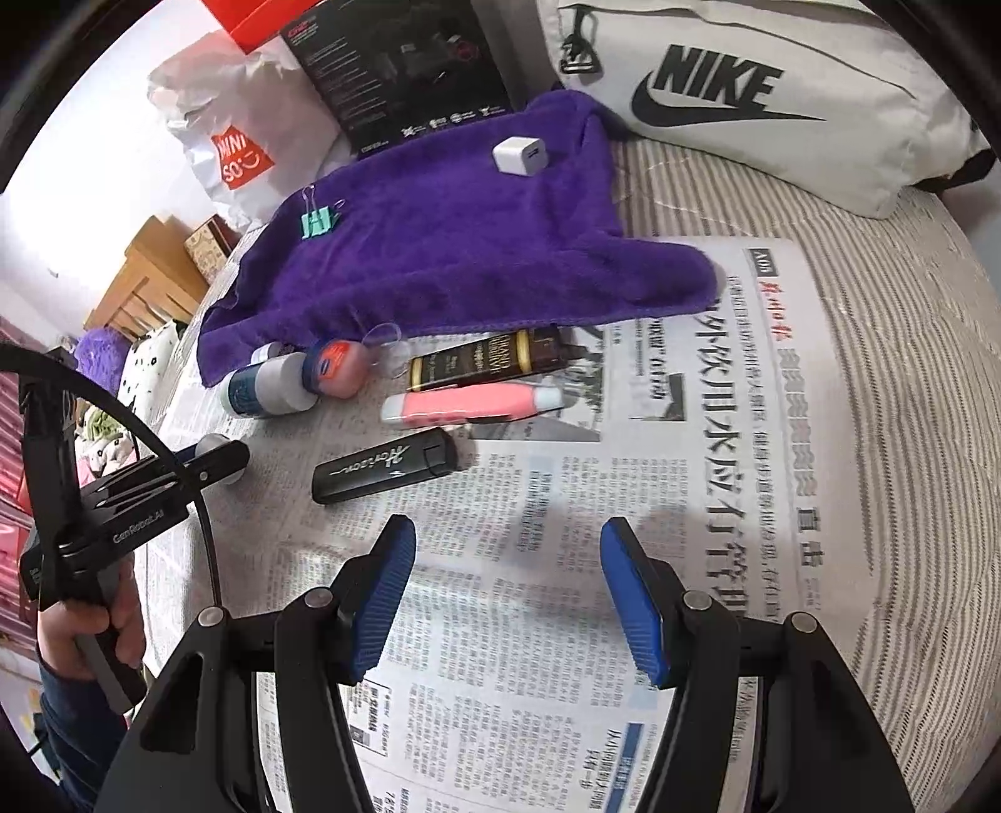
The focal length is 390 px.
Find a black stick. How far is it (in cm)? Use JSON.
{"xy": [382, 467], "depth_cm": 17.0}
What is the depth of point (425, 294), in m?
0.182
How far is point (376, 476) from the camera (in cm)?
17.0
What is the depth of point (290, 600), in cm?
16.1
